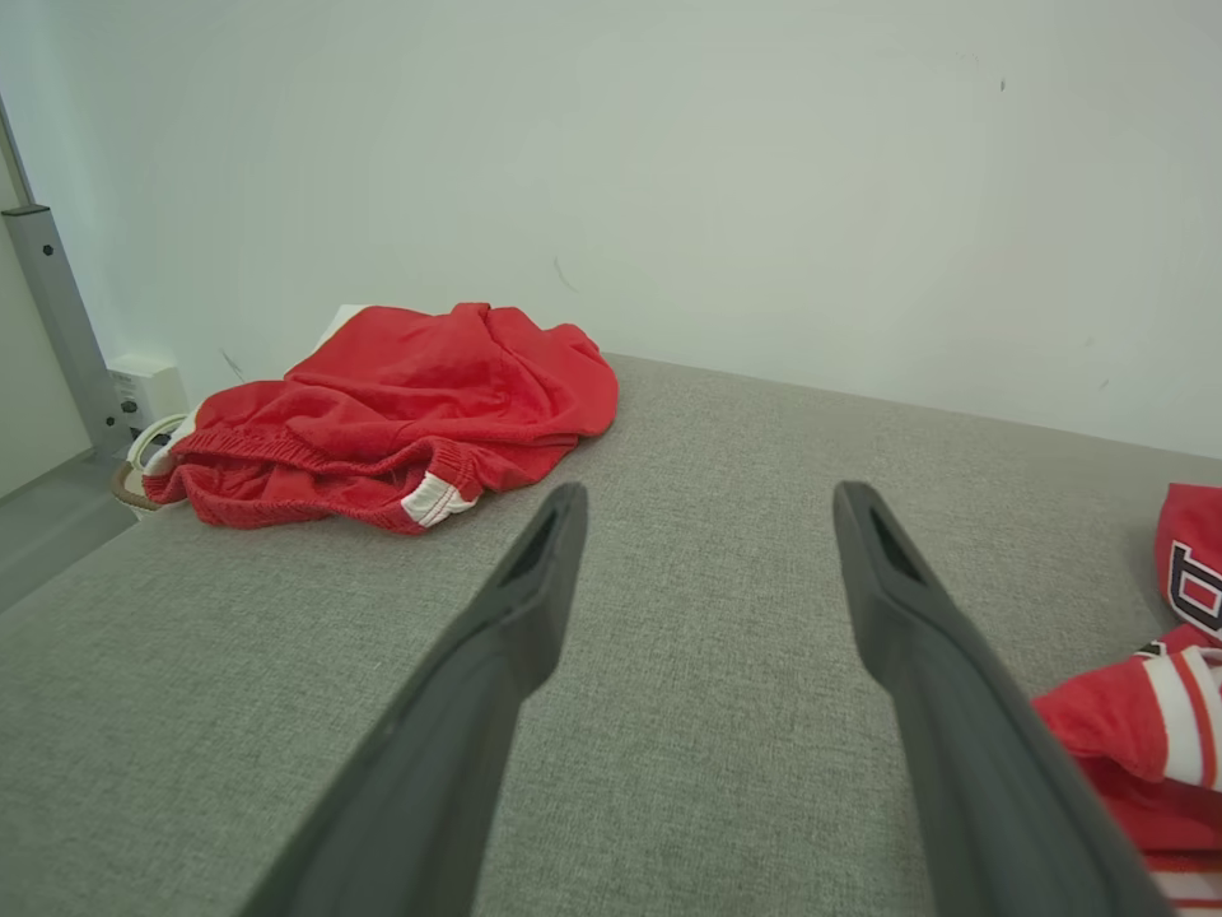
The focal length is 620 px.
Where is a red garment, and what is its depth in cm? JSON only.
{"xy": [302, 456], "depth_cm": 31.2}
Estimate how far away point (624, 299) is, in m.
0.66
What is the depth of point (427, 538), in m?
0.28
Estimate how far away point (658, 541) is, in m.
0.29
